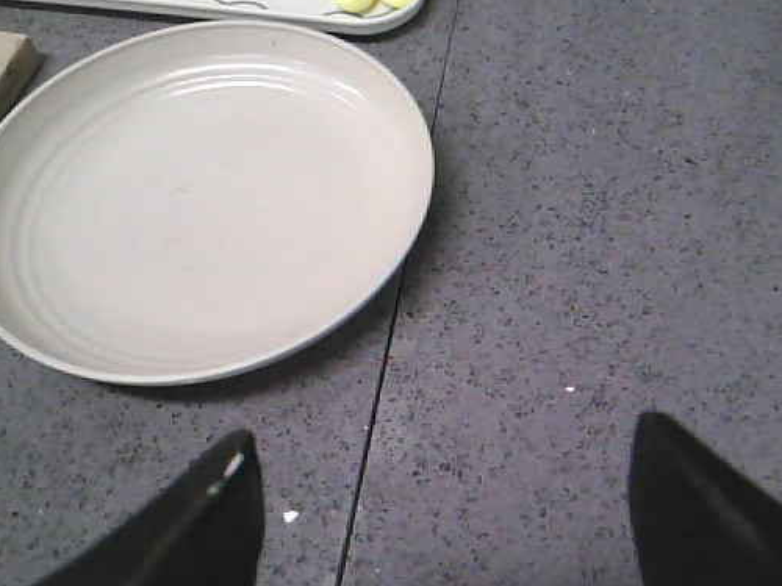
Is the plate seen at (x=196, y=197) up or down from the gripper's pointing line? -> Down.
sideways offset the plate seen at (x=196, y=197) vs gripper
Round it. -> Left: 12 cm.
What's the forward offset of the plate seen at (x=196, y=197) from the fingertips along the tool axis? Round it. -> 24 cm.
